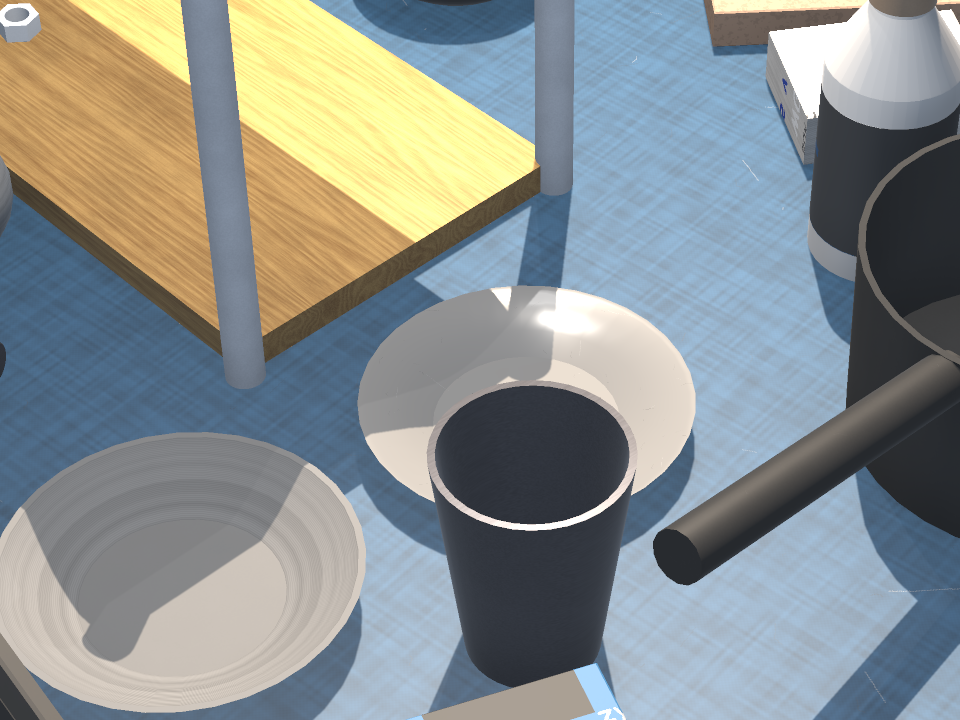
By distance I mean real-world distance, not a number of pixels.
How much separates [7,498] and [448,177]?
267 mm

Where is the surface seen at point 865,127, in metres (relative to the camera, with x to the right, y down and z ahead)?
(0.168, -0.101, 1.106)

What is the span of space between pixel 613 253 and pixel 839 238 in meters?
0.10

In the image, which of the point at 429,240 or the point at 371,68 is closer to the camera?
the point at 429,240

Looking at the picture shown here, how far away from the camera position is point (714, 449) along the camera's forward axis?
3.573 feet

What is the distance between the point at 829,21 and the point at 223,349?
0.38 m

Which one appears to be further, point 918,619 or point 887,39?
point 887,39

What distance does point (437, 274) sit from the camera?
1.18m

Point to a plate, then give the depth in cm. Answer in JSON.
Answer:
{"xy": [179, 572], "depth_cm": 103.7}

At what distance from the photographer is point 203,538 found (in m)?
1.05

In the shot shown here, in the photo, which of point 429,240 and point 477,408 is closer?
point 477,408

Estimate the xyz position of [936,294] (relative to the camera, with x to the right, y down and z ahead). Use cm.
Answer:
(20.6, -3.0, 114.6)

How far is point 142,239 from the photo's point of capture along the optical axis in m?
1.17

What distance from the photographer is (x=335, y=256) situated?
3.808 feet

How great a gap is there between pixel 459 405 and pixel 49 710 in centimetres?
25.5

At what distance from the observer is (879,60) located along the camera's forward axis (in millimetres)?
1091

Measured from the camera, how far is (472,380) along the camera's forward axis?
1.12 metres

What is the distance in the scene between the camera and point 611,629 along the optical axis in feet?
3.33

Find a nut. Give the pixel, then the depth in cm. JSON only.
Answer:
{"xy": [19, 22], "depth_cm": 128.0}
